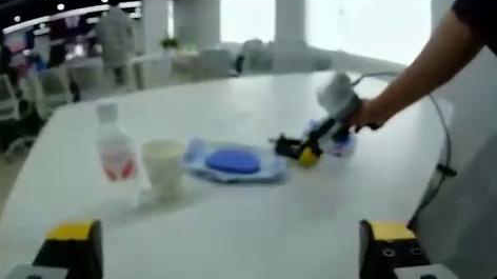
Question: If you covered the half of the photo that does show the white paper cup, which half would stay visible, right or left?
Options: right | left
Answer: right

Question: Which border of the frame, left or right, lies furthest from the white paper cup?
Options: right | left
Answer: right

